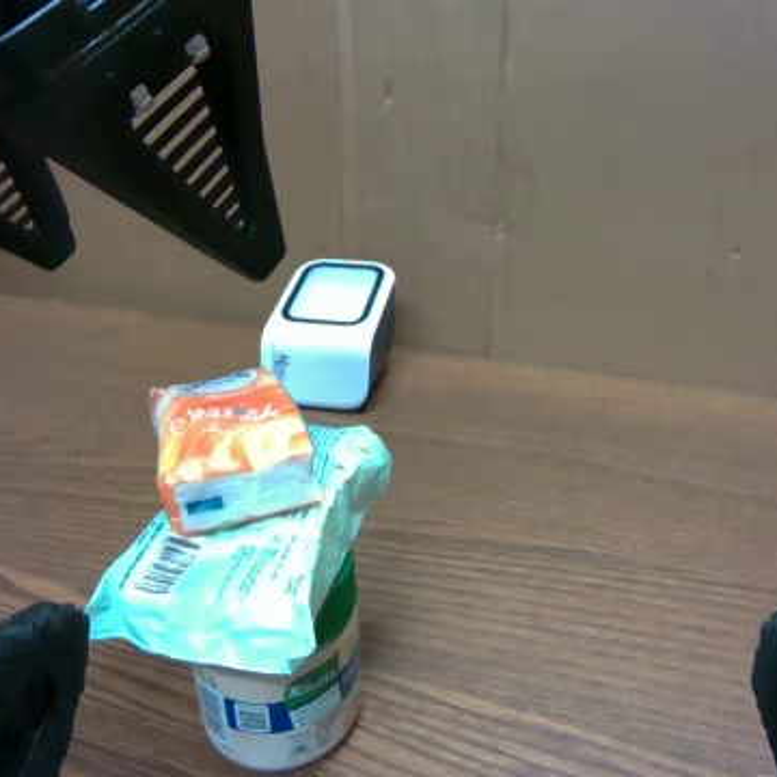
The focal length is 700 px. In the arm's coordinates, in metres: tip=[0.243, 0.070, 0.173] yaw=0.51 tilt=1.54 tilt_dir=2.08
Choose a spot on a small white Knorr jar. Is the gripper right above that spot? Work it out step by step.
Small white Knorr jar: at (277, 696)
Going straight down, the gripper lands: below the picture
Error right in the picture ≈ -0.053 m
Error up in the picture ≈ 0.106 m
Picture right, in the arm's axes = (cos(yaw), sin(yaw)) = (cos(0.51), sin(0.51)) = (0.873, 0.488)
Picture up, in the arm's axes = (-sin(yaw), cos(yaw)) = (-0.488, 0.873)
Move = error right * picture right + error up * picture up = -0.053 * (0.873, 0.488) + 0.106 * (-0.488, 0.873) = (-0.098, 0.067) m
Goal = tip + move = (0.243, 0.070) + (-0.098, 0.067) = (0.145, 0.137) m
Distance to move = sqrt((-0.098)^2 + 0.067^2) = 0.119 m
Lined up (within 0.02 m)? 0.119 >= 0.02, so no
